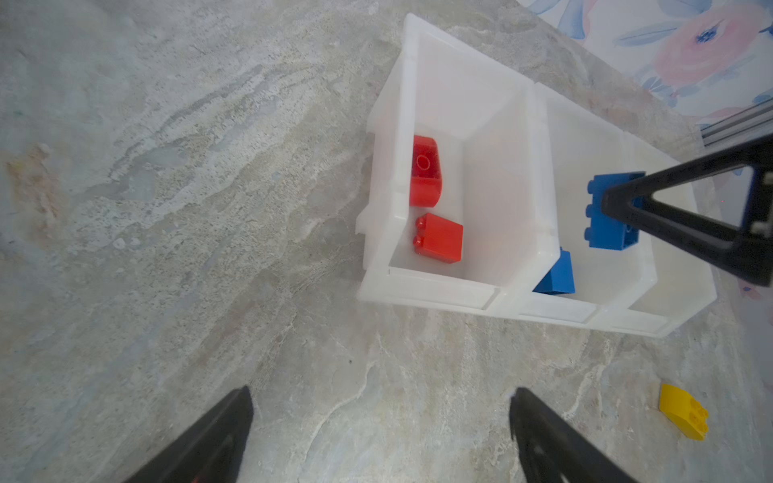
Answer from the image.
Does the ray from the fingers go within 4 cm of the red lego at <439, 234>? No
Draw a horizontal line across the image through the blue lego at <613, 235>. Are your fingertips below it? Yes.
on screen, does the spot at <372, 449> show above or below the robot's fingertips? In the camera image, the spot at <372, 449> is below the robot's fingertips.
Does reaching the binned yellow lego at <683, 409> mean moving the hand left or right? Right, that's it.
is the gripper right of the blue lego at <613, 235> No
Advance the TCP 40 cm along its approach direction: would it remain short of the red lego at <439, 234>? No
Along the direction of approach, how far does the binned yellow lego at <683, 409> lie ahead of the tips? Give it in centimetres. 13.8 cm along the approach axis.
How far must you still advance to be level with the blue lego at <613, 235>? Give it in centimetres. 10.6 cm from the fingertips.
